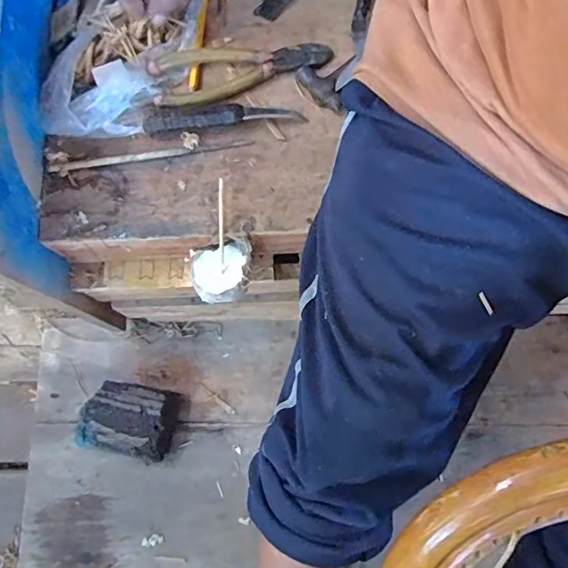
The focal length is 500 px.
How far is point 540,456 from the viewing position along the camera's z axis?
0.952 ft

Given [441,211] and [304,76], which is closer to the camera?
[441,211]

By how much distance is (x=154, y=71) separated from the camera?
46.0cm

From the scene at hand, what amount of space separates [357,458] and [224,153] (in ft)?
0.933

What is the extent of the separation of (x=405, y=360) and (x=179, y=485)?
44.6cm

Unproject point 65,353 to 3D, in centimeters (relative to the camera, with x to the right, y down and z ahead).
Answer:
(-31.2, 9.9, 70.9)

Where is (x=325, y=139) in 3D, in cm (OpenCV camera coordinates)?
(3.8, -13.2, 45.5)

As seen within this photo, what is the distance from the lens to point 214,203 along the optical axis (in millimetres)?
442

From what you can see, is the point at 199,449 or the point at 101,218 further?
the point at 199,449

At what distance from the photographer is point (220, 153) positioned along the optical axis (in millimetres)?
452

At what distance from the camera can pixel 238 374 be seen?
694 mm

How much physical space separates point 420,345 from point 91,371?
0.517 meters

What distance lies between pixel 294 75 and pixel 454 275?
25.8cm

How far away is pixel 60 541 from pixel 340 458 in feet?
1.613

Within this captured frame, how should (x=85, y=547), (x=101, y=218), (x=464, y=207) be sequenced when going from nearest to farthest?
(x=464, y=207)
(x=101, y=218)
(x=85, y=547)

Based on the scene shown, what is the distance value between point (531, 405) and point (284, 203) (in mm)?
463

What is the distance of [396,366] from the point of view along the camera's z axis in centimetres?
33.5

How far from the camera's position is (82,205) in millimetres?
443

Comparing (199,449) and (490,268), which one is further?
(199,449)

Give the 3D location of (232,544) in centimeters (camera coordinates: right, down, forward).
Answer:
(-6.7, 33.7, 64.3)

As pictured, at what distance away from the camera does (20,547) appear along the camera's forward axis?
0.655 metres

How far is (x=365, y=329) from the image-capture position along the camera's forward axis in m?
0.352

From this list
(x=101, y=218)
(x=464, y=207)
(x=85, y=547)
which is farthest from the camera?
(x=85, y=547)
